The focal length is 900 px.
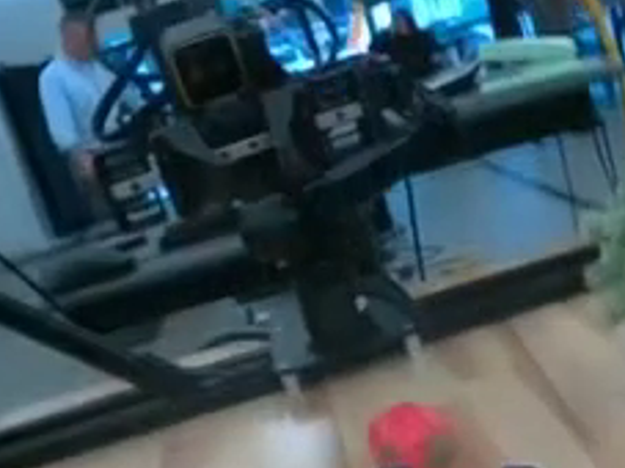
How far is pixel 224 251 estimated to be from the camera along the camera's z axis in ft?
3.53

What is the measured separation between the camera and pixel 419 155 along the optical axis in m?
0.88

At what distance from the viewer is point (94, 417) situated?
0.77 meters

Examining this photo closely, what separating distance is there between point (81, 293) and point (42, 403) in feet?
0.70

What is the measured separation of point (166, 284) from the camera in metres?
1.06

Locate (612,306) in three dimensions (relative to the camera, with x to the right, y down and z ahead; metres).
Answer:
(0.185, 0.045, 0.536)

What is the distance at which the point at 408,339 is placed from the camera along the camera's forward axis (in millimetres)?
740

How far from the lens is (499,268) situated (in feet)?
2.72

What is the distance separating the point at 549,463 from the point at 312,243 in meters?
0.30

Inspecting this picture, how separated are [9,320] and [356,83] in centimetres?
34.6

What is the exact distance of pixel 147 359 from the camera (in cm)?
75.9

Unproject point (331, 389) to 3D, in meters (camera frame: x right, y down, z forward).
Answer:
(0.016, 0.126, 0.715)

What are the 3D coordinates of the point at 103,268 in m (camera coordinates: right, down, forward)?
(-0.256, 0.046, 1.131)

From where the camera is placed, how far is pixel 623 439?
499 mm

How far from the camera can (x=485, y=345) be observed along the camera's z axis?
0.71 meters
